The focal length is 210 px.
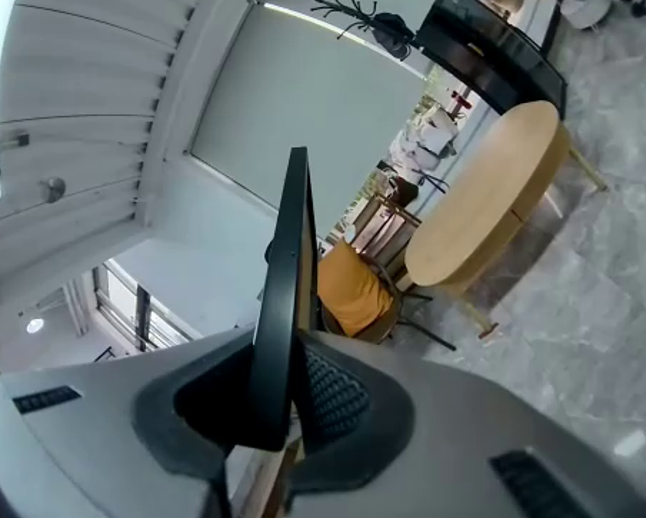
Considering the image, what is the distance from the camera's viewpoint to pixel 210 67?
1391 millimetres

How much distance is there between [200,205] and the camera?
1973 mm

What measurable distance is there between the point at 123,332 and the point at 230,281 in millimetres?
5071

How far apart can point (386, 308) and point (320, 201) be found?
3.960 ft

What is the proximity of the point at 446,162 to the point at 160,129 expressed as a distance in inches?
103.81

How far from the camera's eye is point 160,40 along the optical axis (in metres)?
0.932

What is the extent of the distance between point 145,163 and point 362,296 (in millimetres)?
2518

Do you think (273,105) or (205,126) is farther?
(205,126)

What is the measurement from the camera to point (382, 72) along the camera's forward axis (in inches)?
55.33

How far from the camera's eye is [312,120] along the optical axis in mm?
1669

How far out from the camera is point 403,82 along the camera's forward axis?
1427mm

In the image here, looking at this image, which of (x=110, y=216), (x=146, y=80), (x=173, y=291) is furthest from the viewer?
(x=173, y=291)

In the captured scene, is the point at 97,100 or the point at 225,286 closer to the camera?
the point at 97,100

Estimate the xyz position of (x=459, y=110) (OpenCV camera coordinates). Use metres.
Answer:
(1.165, -1.131, 1.416)

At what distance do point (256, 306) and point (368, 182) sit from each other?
183.5 centimetres

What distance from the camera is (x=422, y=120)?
1520mm

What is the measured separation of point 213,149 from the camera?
187.7cm

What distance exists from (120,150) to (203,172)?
34.92 inches

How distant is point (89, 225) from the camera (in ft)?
4.751

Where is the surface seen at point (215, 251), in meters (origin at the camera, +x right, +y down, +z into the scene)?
(-1.190, -0.065, 2.215)

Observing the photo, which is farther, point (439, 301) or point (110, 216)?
point (110, 216)

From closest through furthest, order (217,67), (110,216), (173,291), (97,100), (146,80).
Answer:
(97,100), (146,80), (217,67), (110,216), (173,291)

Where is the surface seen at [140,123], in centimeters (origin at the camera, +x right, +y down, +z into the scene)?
(-173.2, -127.9, 137.3)
